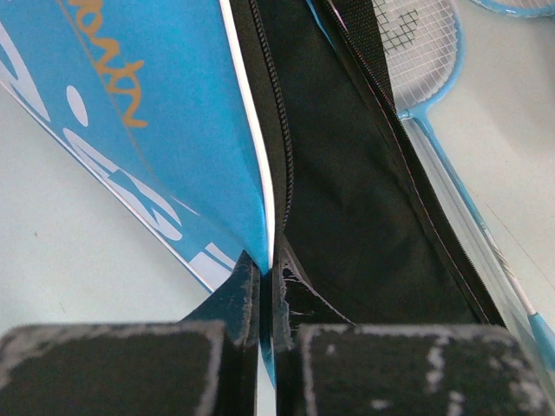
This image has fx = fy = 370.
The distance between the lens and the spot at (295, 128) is 13.0 in.
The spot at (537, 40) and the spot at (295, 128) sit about 11.2 in from each other.
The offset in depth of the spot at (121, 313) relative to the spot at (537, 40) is -3.2 in.
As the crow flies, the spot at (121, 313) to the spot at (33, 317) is 2.8 in.
